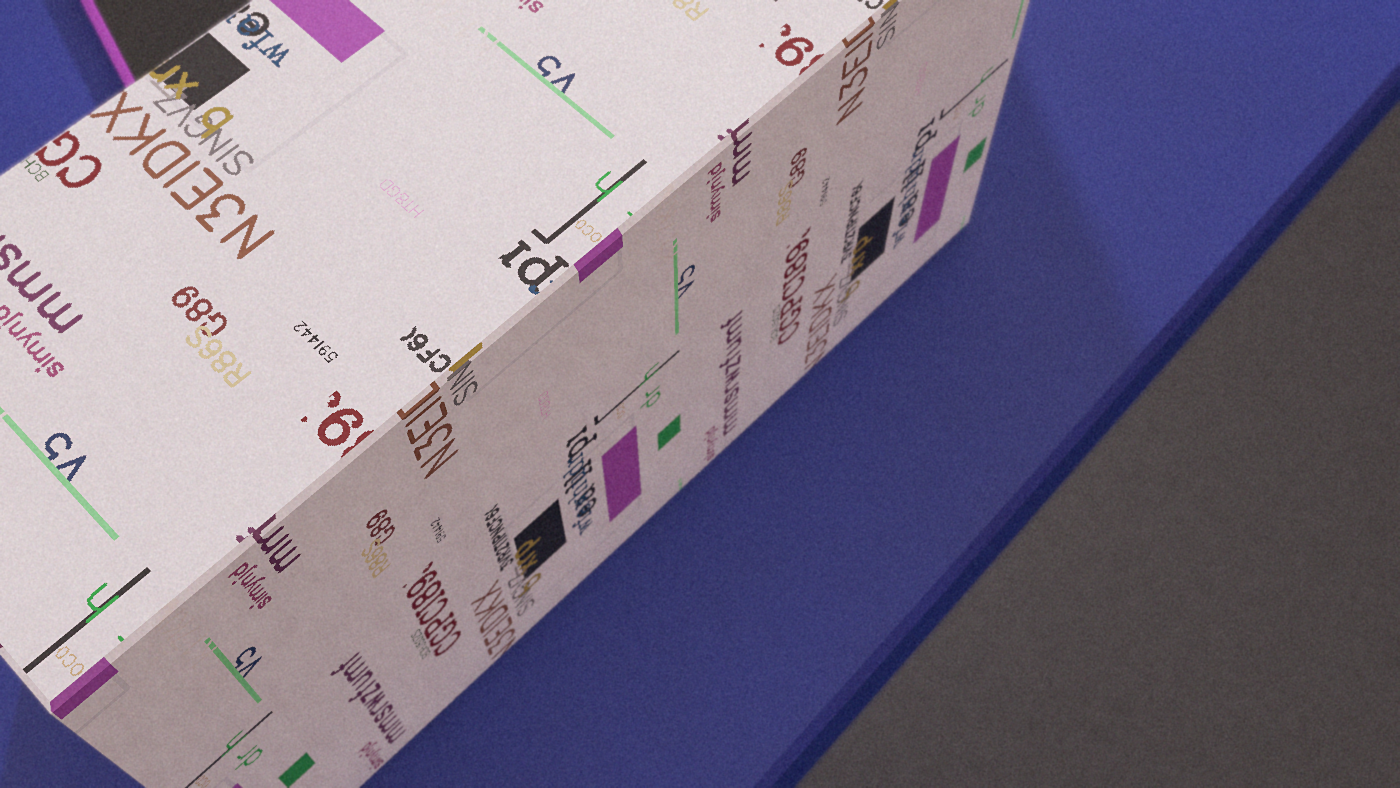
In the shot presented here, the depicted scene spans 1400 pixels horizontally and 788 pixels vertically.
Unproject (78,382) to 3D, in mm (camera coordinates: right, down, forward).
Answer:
(-73, -1, 187)

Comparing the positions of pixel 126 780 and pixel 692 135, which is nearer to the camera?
pixel 692 135

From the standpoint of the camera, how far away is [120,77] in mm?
327

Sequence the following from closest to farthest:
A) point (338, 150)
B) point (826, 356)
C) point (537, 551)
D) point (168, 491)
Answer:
point (168, 491) < point (338, 150) < point (537, 551) < point (826, 356)

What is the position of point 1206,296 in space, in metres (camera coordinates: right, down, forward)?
(0.097, -0.019, 0.306)

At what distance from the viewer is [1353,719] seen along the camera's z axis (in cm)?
96.1

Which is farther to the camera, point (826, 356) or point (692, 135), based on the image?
point (826, 356)

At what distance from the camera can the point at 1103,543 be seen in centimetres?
101.3

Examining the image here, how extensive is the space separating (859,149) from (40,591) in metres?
0.130

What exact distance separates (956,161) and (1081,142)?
5.2cm

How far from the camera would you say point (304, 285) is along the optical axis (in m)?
0.193

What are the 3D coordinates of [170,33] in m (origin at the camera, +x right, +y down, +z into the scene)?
(-0.107, -0.073, 0.321)

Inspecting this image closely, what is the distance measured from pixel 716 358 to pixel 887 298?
61 mm

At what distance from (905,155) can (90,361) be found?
13.1cm

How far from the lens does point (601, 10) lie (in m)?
0.213

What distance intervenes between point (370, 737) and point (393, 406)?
0.083 metres

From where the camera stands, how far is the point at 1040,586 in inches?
39.35

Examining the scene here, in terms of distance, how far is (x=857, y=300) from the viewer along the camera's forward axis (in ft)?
0.949

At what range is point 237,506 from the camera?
18.0 centimetres

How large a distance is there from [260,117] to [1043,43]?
7.23 inches

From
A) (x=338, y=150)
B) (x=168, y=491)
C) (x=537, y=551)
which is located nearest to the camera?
(x=168, y=491)

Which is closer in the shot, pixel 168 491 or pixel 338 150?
pixel 168 491

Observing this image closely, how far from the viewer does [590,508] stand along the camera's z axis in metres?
0.255
